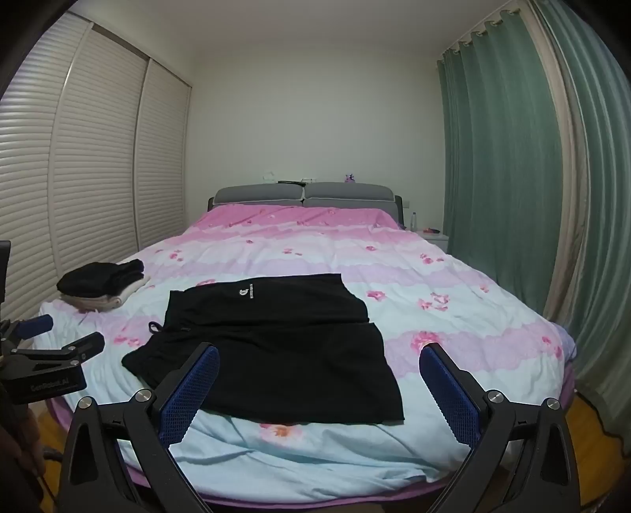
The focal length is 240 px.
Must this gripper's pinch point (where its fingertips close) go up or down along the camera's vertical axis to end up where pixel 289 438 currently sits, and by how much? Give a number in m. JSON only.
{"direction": "down", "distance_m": 0.191}

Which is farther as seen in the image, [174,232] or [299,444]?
[174,232]

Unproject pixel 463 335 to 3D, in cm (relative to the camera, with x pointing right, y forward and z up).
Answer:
(34.0, 49.0, -15.0)

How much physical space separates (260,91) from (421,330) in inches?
110.23

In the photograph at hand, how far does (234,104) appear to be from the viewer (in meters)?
2.133

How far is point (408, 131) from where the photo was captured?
2196mm

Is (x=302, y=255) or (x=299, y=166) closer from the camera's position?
(x=302, y=255)

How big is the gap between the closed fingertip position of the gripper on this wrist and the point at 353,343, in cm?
36.6

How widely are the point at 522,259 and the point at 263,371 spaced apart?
177.4cm

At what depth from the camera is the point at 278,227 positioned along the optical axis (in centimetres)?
148.6

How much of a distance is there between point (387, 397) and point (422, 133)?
2.713m

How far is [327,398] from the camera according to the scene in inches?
13.61

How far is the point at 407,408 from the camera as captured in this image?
0.323 m

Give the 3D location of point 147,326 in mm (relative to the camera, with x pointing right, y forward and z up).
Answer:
(-441, 500, -141)

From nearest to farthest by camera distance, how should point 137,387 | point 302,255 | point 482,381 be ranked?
point 137,387, point 482,381, point 302,255

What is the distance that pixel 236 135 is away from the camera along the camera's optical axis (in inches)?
88.63

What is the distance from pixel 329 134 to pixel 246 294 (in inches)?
88.10

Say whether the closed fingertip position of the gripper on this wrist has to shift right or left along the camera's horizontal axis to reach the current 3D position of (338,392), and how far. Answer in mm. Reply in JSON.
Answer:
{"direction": "right", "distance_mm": 30}

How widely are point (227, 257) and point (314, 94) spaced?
2229mm

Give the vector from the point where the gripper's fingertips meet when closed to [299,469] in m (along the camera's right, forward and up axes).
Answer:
(-0.027, 0.106, -0.217)

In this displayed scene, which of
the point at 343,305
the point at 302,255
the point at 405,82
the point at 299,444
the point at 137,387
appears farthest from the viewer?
the point at 405,82

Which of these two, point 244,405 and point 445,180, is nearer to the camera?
point 244,405

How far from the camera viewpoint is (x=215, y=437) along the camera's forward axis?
268 millimetres

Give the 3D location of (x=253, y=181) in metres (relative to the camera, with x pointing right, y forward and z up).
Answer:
(-0.706, 2.408, 0.957)

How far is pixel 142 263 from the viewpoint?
732 mm

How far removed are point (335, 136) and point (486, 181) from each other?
1.555 m

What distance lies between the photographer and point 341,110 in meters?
2.181
